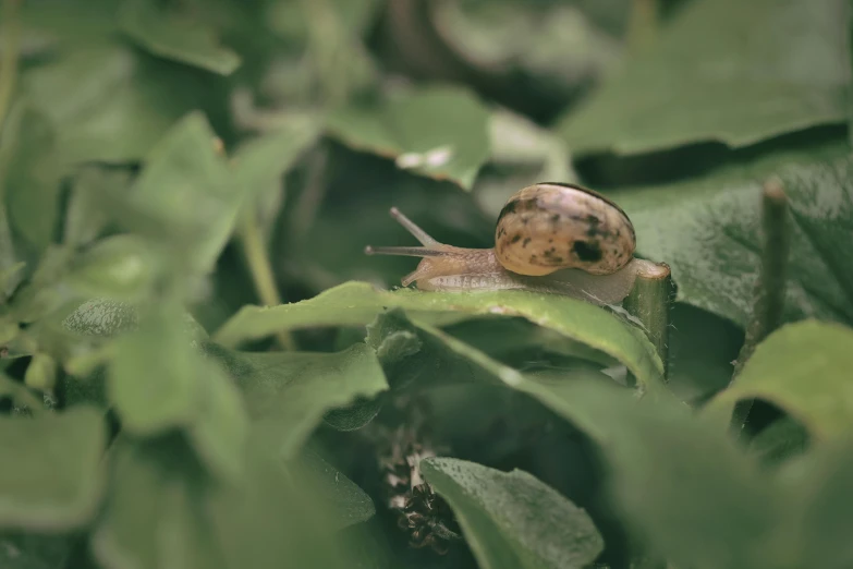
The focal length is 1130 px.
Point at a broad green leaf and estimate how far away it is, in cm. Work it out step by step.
Pixel: (446, 312)
Opposite edges: (227, 322), (645, 338)
Span in the image = √((645 - 227)² + (338 - 322)²) = 418 px
Physical span ≈ 4.9 cm
Distance = focal length · physical span / span in the image = 1130 · 4.9 / 418 = 13.2 cm
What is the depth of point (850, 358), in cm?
11.0
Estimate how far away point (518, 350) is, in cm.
14.7
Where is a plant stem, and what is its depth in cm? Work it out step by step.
Pixel: (766, 285)
Opposite edges: (740, 433), (781, 182)
Span in the image = √((781 - 740)² + (433 - 182)²) = 254 px
Physical span ≈ 2.9 cm
Distance = focal length · physical span / span in the image = 1130 · 2.9 / 254 = 12.9 cm
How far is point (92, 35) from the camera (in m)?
0.177
